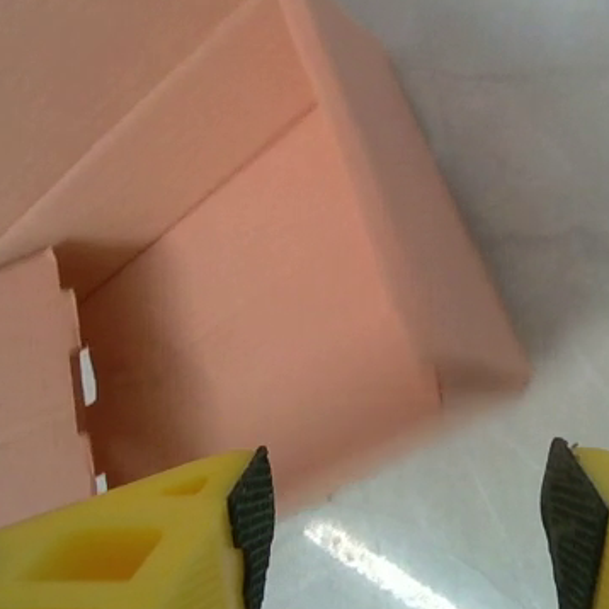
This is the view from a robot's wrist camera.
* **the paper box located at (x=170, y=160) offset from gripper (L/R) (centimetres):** 6.7 left
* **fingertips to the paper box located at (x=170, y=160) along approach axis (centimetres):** 11.1
